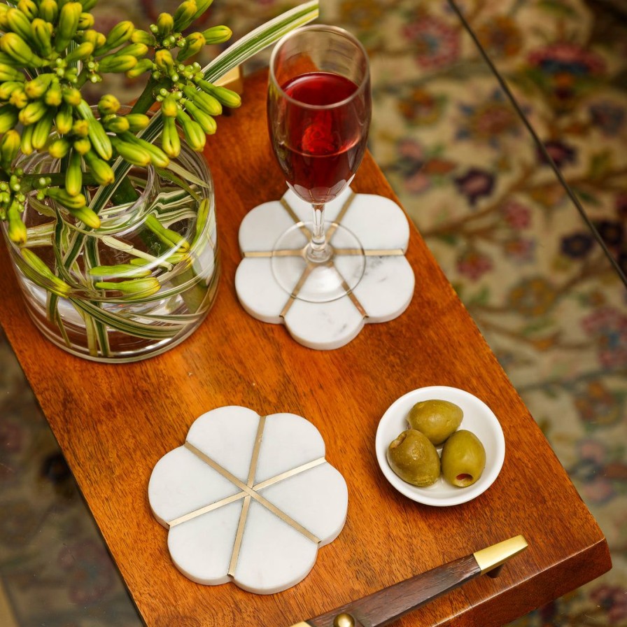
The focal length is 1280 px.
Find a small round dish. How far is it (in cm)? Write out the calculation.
Position in the image: (469, 422)
Endpoints: (376, 430), (504, 457)
Apparent span = sqrt((504 - 376)**2 + (457 - 430)**2) = 131 px
True span ~ 7.1 cm
Depth = focal length * true span / apparent span = 1280 * 7.1 / 131 = 69.4 cm
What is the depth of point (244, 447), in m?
0.702
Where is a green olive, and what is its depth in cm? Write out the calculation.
Position in the image: (414, 458)
Endpoints: (398, 436), (431, 483)
Apparent span = sqrt((431 - 398)**2 + (483 - 436)**2) = 57 px
True span ~ 3.1 cm
Depth = focal length * true span / apparent span = 1280 * 3.1 / 57 = 69.6 cm
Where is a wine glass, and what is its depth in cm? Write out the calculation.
Position in the image: (318, 155)
Endpoints: (318, 301), (320, 24)
Apparent span = sqrt((320 - 318)**2 + (301 - 24)**2) = 277 px
True span ~ 14.5 cm
Depth = focal length * true span / apparent span = 1280 * 14.5 / 277 = 67.0 cm
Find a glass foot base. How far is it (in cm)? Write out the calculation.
Position in the image: (318, 272)
Endpoints: (271, 263), (365, 264)
Apparent span = sqrt((365 - 271)**2 + (264 - 263)**2) = 94 px
True span ~ 5.5 cm
Depth = focal length * true span / apparent span = 1280 * 5.5 / 94 = 74.9 cm
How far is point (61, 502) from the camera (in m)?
0.867
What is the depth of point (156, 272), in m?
0.683
